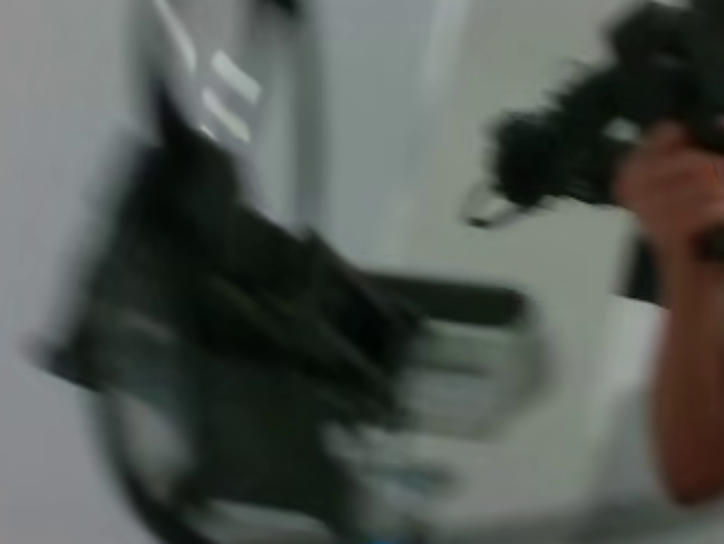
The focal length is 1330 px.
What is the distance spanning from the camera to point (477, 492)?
1.92 m

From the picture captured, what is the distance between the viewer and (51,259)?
78.3 centimetres

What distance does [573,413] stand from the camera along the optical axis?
1.95 meters

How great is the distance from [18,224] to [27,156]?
4.2cm

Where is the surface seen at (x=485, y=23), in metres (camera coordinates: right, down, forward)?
(0.195, -0.391, 2.098)

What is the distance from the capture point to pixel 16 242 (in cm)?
78.5

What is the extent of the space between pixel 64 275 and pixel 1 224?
4.7 cm

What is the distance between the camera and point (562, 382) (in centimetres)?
196.4

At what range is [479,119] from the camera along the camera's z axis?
2059mm

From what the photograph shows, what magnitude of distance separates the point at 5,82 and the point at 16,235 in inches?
3.78

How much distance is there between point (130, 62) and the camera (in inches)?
32.29

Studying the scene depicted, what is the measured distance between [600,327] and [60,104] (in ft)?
4.32

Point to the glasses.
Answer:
(222,47)

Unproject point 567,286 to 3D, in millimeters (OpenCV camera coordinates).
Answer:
(310, 22, 2005)

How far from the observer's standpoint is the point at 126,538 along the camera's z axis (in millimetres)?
753
